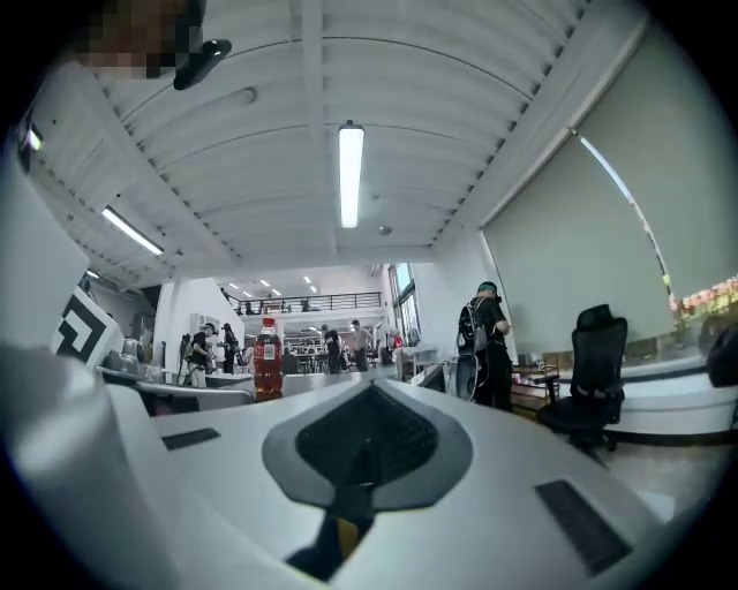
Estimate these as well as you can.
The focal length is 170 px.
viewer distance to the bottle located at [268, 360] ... 0.3 m
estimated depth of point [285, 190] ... 1.7 m
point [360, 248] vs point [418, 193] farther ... point [360, 248]
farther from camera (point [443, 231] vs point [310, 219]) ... point [443, 231]
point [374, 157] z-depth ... 1.5 m
